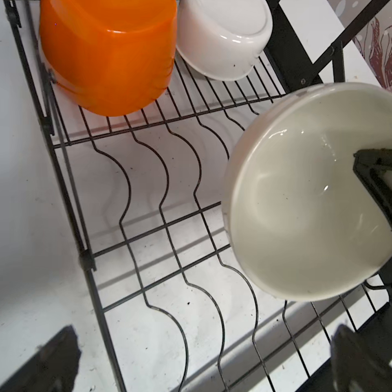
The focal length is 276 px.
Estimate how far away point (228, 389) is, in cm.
21.8
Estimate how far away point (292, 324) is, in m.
0.267
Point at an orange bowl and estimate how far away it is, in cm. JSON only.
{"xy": [108, 31], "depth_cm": 18.8}
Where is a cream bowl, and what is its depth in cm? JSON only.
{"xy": [301, 196], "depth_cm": 19.0}
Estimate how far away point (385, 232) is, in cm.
17.2
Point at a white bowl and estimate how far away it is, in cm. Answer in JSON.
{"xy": [224, 23], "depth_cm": 27.0}
